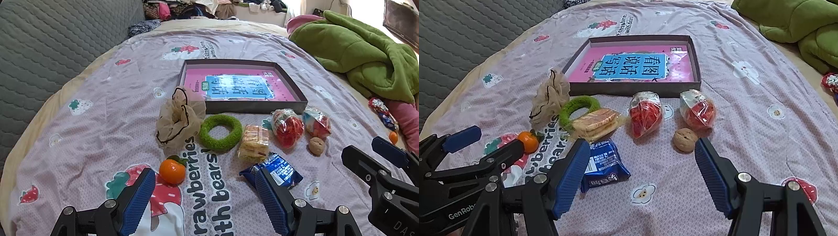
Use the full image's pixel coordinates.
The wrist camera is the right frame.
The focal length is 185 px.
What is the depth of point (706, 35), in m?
0.563
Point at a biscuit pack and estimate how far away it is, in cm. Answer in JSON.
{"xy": [597, 121], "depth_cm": 25.9}
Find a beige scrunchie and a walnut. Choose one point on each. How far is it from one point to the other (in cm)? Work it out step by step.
Beige scrunchie: pixel (551, 97), depth ≈ 30.6 cm
Walnut: pixel (685, 138), depth ≈ 24.6 cm
Difference across the image ≈ 23.2 cm
Depth difference = 30.6 - 24.6 = 6.0 cm
Straight-line distance = sqrt(difference across the image^2 + depth difference^2) = sqrt(23.2^2 + 6.0^2) = 24.0 cm
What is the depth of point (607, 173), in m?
0.199
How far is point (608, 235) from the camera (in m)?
0.154
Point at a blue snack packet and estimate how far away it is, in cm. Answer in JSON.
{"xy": [605, 166], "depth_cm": 20.3}
